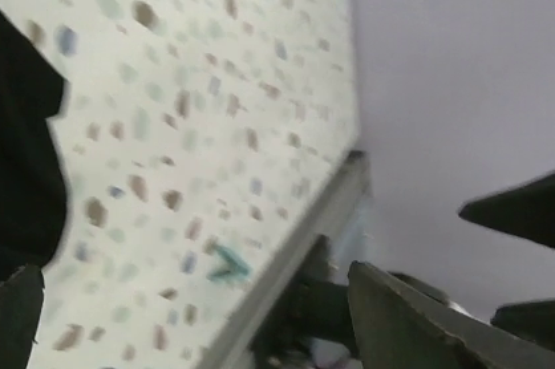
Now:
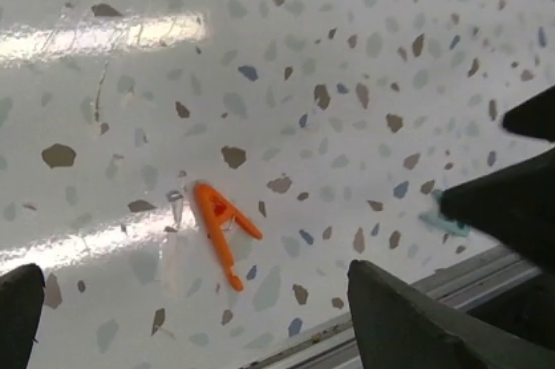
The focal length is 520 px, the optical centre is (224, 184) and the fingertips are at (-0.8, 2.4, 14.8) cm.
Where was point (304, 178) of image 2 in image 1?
[96, 313]
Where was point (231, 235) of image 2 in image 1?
out of view
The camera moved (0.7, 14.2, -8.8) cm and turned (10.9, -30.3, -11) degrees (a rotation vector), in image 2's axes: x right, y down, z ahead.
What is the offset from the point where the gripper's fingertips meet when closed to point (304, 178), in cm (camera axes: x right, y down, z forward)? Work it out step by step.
Same point in image 1: (96, 313)
Lens distortion: small
Corrected for the turn = (96, 313) rotated by (-10.9, 30.3, 11) degrees = (343, 424)
Disparity in y = 424 - 178 = 246 px
Pixels from centre = 424 - 184 = 240 px
Depth = (focal length × move down - pixels from centre × move ahead) / disparity = (520 × 14.2 - 240 × (-8.8)) / 246 = (7384 - (-2112)) / 246 = 9496 / 246 = 38.6 cm
Right of the camera = (x - centre x) × depth / focal length = (304 - 224) × 38.6 / 520 = 5.9 cm
Down from the camera = (y - centre y) × depth / focal length = (178 - 184) × 38.6 / 520 = -0.4 cm
Offset = (right, down, depth) - fingertips = (5.9, -0.4, 38.6) - (-0.8, 2.4, 14.8) = (6.7, -2.8, 23.8) cm
Would closing now pinch that exact spot? no
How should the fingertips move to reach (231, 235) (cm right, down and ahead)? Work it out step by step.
Same point in image 1: out of view, so can't triangulate
Depth ≈ 35.8 cm
Right of the camera = (x - centre x) × depth / focal length = (231 - 224) × 35.8 / 520 = 0.5 cm
Down from the camera = (y - centre y) × depth / focal length = (235 - 184) × 35.8 / 520 = 3.5 cm
Offset = (right, down, depth) - fingertips = (0.5, 3.5, 35.8) - (-0.8, 2.4, 14.8) = (1.3, 1.1, 21.0) cm
Would closing now pinch that exact spot? no
